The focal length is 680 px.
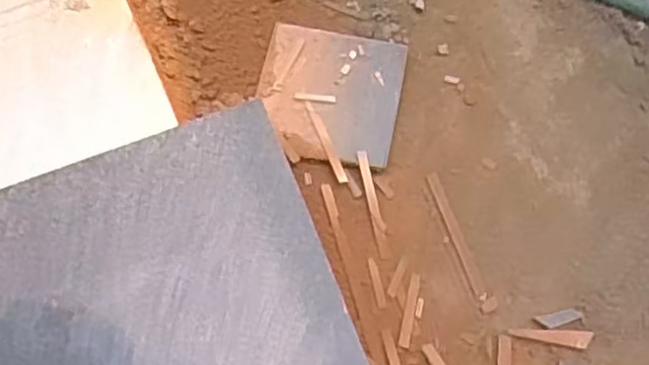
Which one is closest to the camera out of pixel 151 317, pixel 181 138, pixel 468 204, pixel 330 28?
pixel 151 317

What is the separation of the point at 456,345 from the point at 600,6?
30.4 cm

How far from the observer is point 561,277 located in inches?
19.20

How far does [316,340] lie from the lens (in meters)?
0.410

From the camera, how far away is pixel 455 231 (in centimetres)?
50.1

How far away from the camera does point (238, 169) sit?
1.482 feet

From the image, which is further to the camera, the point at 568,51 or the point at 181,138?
the point at 568,51

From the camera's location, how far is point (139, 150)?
0.458 meters

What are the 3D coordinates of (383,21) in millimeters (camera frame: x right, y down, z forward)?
(48, -133, 561)

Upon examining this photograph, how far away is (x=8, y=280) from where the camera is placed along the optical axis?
0.428 m

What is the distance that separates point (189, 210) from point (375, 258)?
5.43 inches

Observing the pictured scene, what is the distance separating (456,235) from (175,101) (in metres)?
0.235

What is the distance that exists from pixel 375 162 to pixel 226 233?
131 millimetres

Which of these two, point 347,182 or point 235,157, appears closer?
point 235,157

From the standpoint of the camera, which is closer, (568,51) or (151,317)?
(151,317)

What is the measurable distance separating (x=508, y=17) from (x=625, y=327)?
0.260 metres

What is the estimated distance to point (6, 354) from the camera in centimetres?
41.2

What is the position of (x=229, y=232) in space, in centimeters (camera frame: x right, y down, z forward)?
(-6.1, 3.2, 43.7)

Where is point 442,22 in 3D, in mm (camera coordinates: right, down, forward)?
(97, -132, 560)

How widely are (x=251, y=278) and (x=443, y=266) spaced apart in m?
0.146

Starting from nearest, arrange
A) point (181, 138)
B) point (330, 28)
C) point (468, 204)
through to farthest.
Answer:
point (181, 138)
point (468, 204)
point (330, 28)

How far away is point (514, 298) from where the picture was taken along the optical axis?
481 mm

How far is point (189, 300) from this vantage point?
0.423 meters
